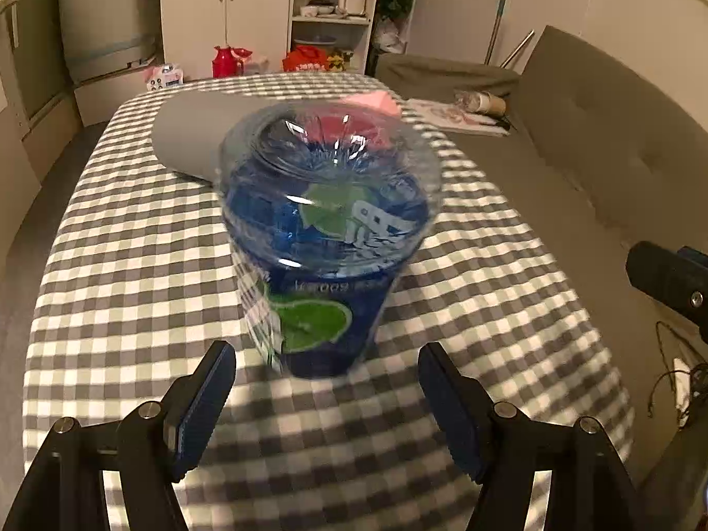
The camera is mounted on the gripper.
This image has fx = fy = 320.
The real width of the blue plastic bottle is roughly 0.05 m.
The estimated depth of the blue plastic bottle from the camera is 0.08 m.
